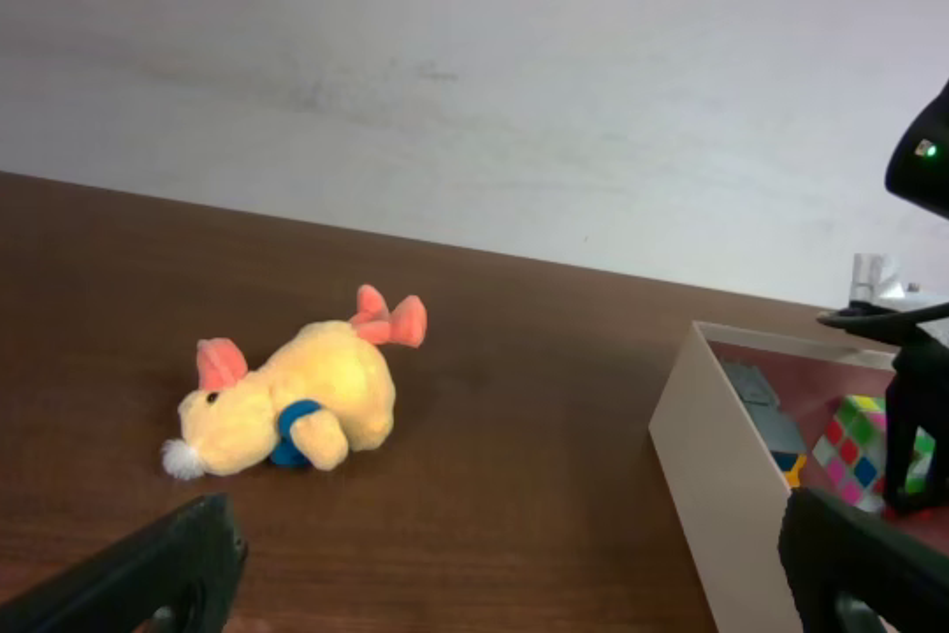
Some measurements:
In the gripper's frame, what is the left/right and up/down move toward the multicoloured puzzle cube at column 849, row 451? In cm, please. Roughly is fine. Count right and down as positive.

23, 18

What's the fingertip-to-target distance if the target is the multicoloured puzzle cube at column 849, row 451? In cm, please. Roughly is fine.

37

